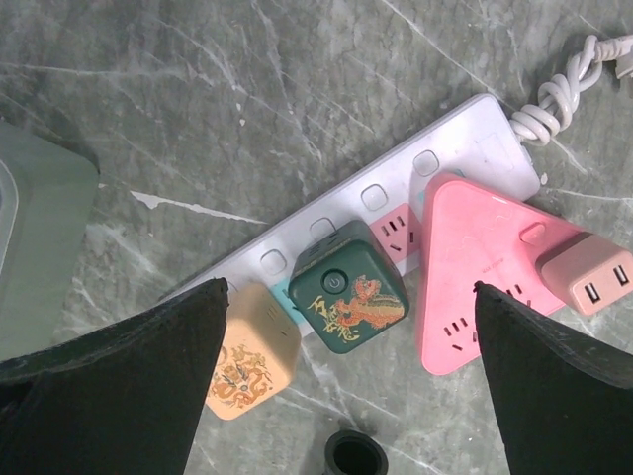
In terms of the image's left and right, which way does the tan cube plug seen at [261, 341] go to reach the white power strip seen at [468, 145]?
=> right
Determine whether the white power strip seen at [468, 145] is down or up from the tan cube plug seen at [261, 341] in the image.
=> up
